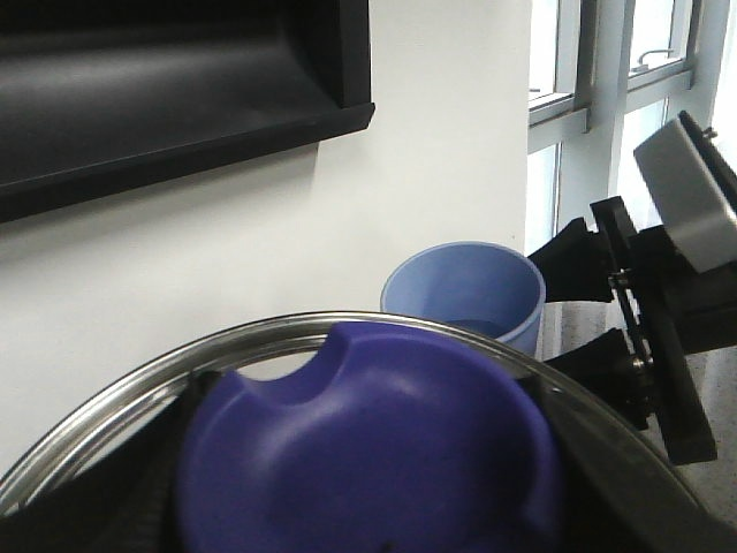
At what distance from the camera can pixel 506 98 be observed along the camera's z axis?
2.442 ft

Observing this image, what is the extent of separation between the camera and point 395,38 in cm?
57.4

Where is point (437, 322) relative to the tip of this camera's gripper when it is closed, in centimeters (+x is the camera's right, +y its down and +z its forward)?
(2.5, -0.9, 8.6)

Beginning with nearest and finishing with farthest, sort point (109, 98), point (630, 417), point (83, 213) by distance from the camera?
point (630, 417) < point (109, 98) < point (83, 213)

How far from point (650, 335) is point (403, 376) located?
0.652 ft

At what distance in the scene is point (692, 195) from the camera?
230 millimetres

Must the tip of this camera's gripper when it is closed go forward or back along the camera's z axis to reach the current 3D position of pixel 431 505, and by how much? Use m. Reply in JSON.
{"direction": "back", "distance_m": 0.019}

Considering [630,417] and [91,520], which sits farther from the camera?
[630,417]

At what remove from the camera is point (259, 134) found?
0.419m

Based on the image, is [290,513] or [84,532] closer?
[84,532]

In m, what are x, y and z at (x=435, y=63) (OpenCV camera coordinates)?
(0.074, -0.209, 0.628)

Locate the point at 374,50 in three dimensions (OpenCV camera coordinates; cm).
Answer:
(0.6, -19.9, 55.8)

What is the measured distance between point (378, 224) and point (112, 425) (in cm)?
47.6

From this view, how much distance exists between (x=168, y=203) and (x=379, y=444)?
38.5 centimetres

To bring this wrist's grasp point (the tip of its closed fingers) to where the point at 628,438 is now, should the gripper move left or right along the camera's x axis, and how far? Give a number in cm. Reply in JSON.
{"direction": "right", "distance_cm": 4.1}

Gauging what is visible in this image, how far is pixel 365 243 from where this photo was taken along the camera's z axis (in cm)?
62.4

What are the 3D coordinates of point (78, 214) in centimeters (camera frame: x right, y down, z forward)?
(-20.4, -2.7, 40.2)

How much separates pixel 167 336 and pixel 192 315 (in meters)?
0.027

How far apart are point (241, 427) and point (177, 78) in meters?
0.350

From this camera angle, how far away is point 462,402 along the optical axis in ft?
0.354

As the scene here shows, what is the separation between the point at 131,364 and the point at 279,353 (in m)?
0.326

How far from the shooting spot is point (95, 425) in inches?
6.64

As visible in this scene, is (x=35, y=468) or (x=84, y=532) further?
(x=35, y=468)

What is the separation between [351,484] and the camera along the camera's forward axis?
0.324 feet

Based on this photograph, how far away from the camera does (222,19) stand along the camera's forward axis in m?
0.421

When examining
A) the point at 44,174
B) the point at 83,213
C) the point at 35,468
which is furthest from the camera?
the point at 83,213

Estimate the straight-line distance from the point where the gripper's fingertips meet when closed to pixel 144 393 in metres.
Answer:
0.096
